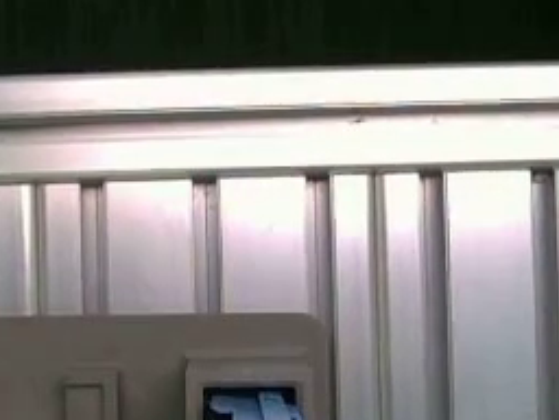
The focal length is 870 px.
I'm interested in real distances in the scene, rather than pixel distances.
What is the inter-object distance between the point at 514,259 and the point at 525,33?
2.985 feet

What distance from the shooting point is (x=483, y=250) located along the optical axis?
30.9 centimetres

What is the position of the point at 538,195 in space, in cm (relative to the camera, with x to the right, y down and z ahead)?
(9.1, -0.5, 31.2)

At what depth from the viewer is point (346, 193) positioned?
306 mm

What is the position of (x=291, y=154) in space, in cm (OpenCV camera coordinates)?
(0.4, -1.9, 30.5)

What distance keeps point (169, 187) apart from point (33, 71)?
86.9 cm

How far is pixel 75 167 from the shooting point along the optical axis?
29.9cm

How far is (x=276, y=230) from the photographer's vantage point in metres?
0.304

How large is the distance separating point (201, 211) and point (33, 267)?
0.203ft

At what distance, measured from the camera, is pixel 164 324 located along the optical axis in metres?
0.291

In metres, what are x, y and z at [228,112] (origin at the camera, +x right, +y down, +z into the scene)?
(-0.018, -0.034, 0.304)

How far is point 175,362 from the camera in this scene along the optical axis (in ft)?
0.952

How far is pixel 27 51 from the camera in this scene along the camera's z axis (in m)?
1.106

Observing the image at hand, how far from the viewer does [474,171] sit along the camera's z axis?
310 mm

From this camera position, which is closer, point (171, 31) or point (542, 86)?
point (542, 86)

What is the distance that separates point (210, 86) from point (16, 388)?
0.123 metres

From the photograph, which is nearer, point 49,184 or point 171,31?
point 49,184

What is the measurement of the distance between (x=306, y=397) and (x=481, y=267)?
0.275 feet

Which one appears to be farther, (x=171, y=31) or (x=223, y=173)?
(x=171, y=31)

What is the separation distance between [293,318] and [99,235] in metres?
0.073

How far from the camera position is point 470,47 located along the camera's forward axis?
1.147 meters
